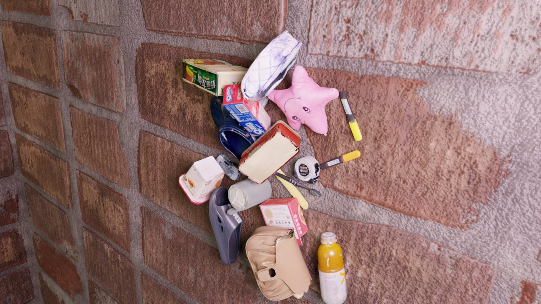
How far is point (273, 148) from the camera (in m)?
0.98
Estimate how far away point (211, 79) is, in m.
1.02
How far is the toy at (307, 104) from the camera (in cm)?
94.4
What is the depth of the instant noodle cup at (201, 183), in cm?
122.5
